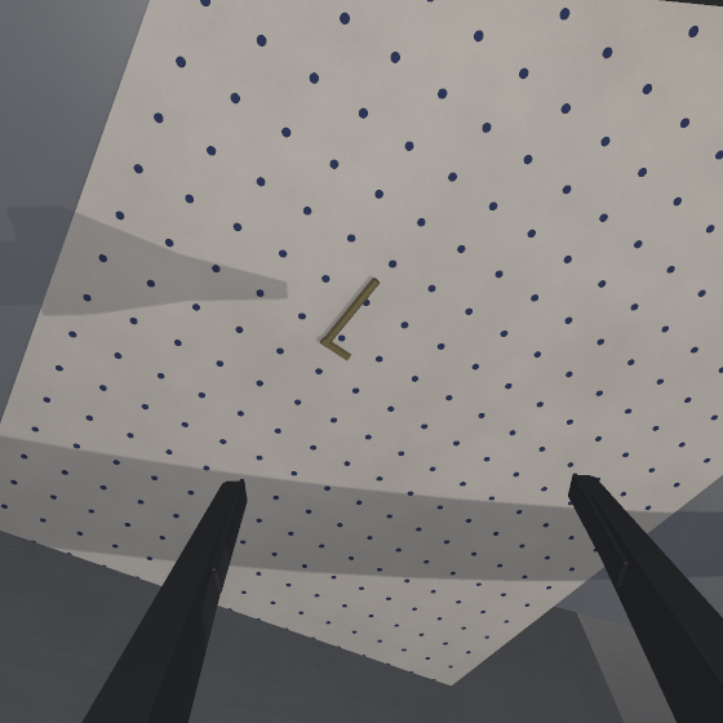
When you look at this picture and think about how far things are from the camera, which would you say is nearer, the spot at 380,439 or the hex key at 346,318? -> The hex key at 346,318.
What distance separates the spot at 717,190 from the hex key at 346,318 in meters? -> 0.162 m.
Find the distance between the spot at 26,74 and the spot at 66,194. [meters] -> 0.042 m.
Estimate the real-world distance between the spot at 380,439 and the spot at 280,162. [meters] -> 0.144 m.
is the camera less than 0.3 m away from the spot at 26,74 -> Yes.
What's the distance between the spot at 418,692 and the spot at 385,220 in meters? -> 0.404 m.
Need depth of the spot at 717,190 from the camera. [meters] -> 0.202 m.
